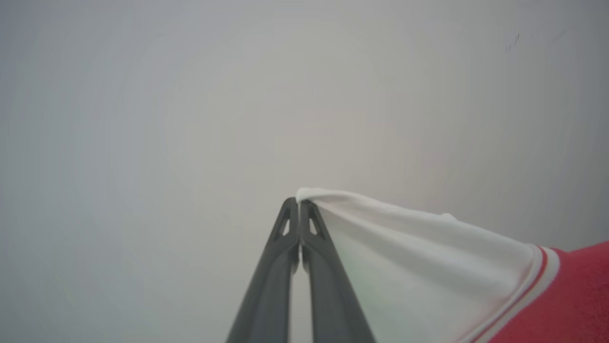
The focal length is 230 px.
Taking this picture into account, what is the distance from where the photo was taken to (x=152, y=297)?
42.8 cm

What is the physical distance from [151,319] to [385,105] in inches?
22.90

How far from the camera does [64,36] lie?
39.4 cm

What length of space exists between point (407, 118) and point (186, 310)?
532mm

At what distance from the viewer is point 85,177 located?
407 millimetres

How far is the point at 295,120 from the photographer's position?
419mm

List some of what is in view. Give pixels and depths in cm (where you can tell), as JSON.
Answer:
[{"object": "plain pale wall", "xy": [190, 95], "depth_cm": 41.2}, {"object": "white panel", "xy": [418, 257]}]

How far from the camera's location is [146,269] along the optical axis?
1.382 ft

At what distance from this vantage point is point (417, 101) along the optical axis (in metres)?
0.380

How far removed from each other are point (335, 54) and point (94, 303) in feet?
2.086

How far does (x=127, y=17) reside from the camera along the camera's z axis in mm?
400

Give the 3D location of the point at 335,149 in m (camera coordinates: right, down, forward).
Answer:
(0.057, -0.028, 0.422)

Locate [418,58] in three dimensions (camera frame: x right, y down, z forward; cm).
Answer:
(18.3, -16.9, 36.8)

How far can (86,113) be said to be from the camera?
0.402 m

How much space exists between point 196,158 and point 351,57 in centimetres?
31.8
